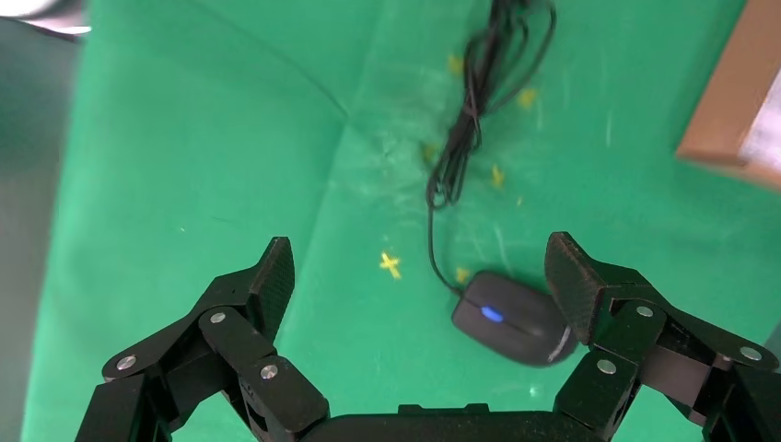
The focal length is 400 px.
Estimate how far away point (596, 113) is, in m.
0.286
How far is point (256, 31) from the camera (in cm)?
23.3
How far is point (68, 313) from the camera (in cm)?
25.3
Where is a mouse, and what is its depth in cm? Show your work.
Pixel: (510, 318)
Edges: (460, 296), (575, 347)
Size in the image = √((575 − 460)² + (347 − 296)²) = 126 px
Physical size ≈ 9.1 cm
Distance = focal length × physical size ÷ size in the image = 400 × 9.1 ÷ 126 = 28.9 cm
